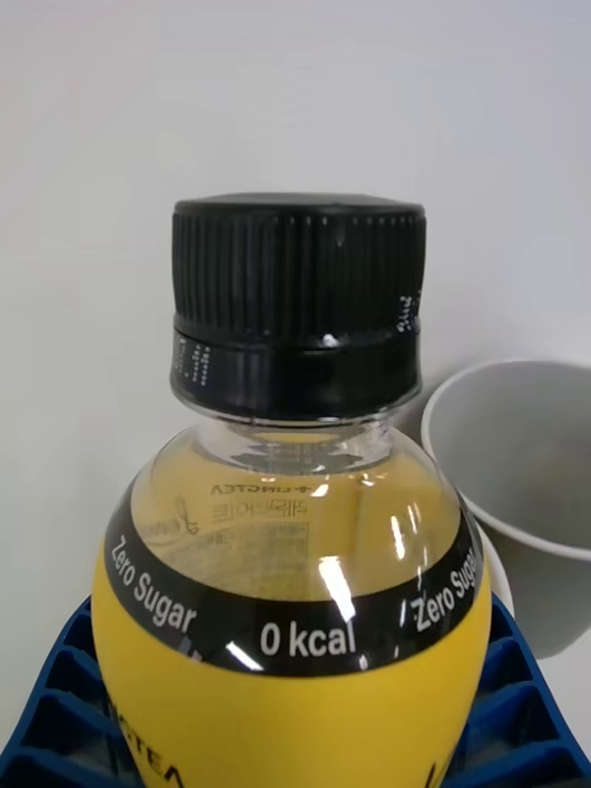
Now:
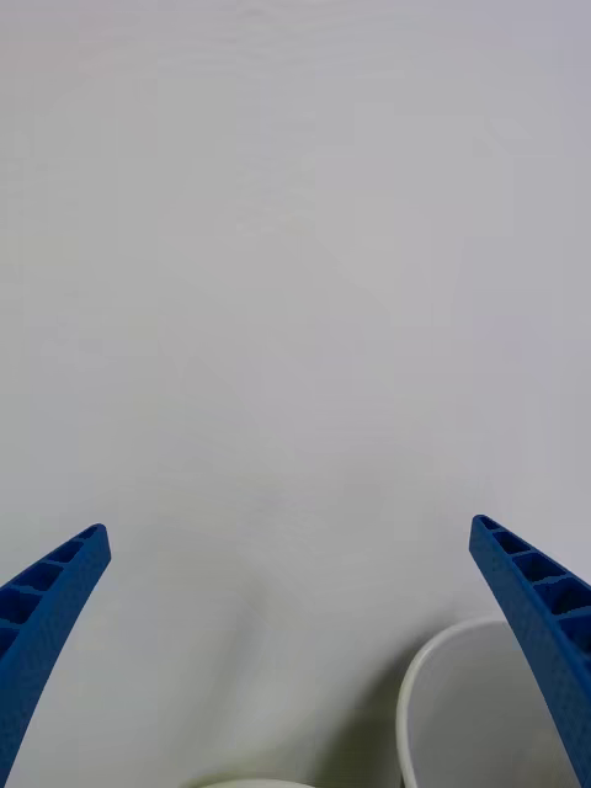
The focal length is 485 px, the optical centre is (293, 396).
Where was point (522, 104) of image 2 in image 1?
out of view
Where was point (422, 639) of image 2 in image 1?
[440, 381]
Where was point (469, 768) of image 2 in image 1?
[480, 470]
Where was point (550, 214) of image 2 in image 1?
out of view
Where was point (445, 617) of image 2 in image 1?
[458, 364]
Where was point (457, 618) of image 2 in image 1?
[469, 365]
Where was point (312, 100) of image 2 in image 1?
out of view
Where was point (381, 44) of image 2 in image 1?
out of view
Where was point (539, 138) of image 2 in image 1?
out of view
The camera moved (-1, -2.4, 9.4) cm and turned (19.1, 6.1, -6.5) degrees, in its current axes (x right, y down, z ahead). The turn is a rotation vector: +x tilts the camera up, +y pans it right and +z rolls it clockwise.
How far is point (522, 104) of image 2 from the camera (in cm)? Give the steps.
Match in image 1: out of view, so can't triangulate
Depth by eye ≈ 34.3 cm
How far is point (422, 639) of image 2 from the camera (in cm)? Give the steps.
Match in image 1: (440, 381)
Lens distortion: small
With the camera's turn undone = (440, 381) rotated by (-19.1, -6.1, 6.5) degrees = (382, 560)
Shift in y = 560 − 639 = -79 px
Pixels from centre = 560 − 396 = 164 px
Depth = (focal length × move down − pixels from centre × move ahead) ÷ shift = (485 × (-2.4) − 164 × 9.4) ÷ (-79) = (-1164 − 1541.6) ÷ (-79) = -2705.6 ÷ (-79) = 34.2 cm
